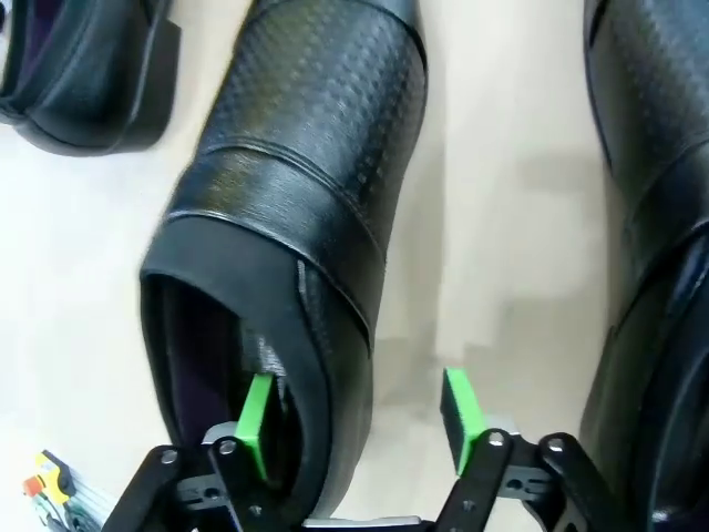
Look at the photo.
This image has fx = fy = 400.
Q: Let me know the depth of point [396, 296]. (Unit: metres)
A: 0.177 m
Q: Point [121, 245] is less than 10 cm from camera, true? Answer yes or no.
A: no
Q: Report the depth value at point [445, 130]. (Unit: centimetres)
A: 15.9 cm
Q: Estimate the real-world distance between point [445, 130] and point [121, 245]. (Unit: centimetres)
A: 20.4 cm
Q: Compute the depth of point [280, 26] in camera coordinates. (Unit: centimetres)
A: 12.5 cm
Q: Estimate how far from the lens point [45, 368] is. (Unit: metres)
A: 0.292 m
